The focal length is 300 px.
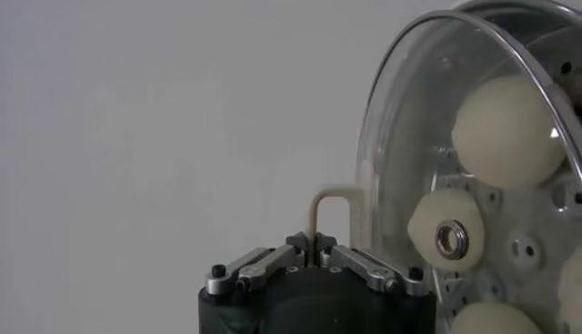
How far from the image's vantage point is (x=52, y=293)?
0.507 metres

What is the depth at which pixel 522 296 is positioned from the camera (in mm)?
213

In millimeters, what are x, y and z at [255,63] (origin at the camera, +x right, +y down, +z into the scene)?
(-64, -180, 512)

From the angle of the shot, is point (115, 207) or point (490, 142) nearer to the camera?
point (490, 142)

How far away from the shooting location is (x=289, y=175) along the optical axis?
52.4 cm

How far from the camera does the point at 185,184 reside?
517 mm

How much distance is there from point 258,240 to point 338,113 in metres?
0.262

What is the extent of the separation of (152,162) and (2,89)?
0.274 m

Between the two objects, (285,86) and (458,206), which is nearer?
(458,206)

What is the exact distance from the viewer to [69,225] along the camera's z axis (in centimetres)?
50.9

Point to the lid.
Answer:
[401,136]

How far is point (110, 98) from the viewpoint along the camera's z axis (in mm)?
507

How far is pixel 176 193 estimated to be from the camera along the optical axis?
51.7 cm

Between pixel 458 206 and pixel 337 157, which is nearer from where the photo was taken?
pixel 458 206

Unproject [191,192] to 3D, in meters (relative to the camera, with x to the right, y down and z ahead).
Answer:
(-0.175, 0.042, 0.517)

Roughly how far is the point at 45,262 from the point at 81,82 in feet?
1.032

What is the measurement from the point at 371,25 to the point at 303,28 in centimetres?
11.8

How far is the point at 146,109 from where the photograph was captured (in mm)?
510
